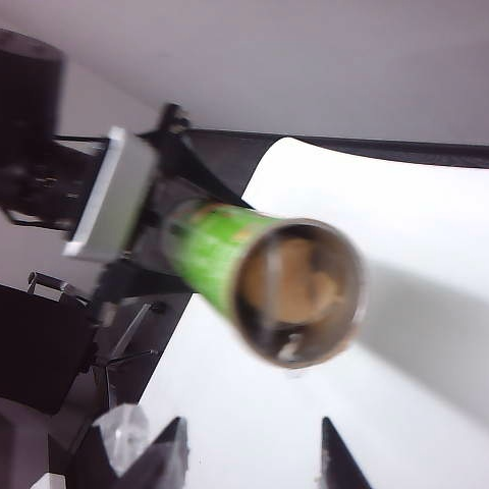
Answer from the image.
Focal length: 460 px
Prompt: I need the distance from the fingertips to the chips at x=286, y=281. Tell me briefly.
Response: It's 12.4 centimeters.

